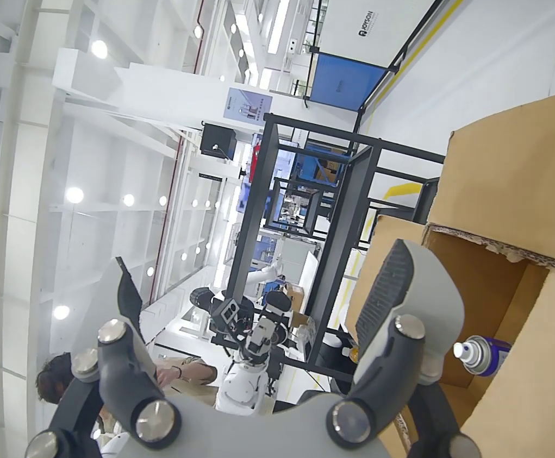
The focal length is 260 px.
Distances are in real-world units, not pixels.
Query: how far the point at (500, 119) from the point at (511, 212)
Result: 94 millimeters.
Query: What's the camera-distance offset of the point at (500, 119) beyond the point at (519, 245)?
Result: 38 millimeters.
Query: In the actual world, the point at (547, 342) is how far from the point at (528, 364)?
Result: 23 millimeters.
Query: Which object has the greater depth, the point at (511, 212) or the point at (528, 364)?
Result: The point at (511, 212).
